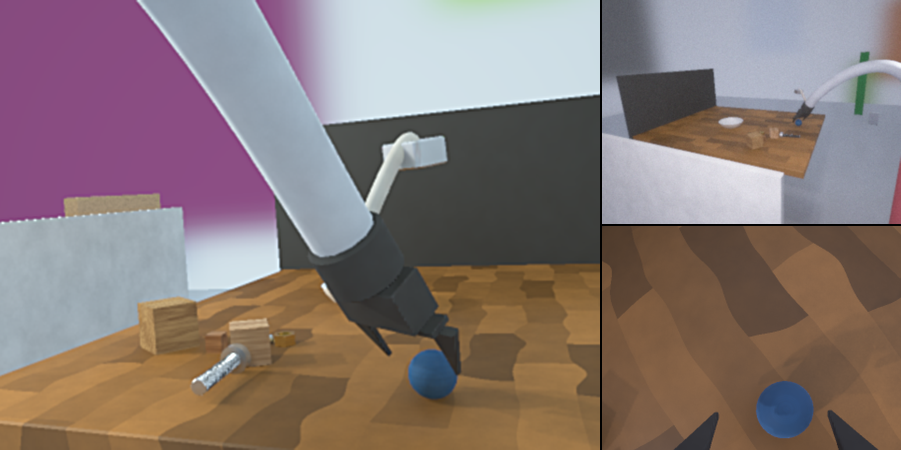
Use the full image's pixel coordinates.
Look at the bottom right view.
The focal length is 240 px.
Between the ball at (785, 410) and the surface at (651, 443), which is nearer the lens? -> ball at (785, 410)
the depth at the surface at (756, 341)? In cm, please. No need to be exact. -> 21
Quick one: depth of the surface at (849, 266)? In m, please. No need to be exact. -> 0.22
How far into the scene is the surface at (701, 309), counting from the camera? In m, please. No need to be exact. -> 0.23
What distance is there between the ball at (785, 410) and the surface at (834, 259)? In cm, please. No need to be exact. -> 16
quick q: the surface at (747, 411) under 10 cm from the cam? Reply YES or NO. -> NO
